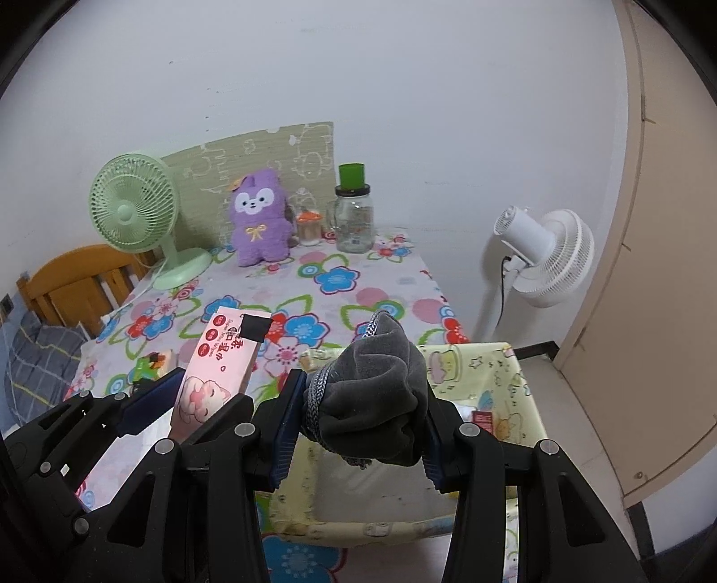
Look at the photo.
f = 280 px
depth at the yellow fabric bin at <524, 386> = 19.3 cm
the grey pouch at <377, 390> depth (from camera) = 8.3 cm
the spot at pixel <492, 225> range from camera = 73.1 cm
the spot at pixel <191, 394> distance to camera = 12.7 cm
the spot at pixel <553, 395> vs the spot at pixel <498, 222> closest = the spot at pixel <498, 222>
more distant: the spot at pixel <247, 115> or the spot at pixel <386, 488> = the spot at pixel <247, 115>
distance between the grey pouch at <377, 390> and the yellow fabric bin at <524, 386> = 17.9 cm
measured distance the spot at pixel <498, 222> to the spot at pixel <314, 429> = 72.1 cm
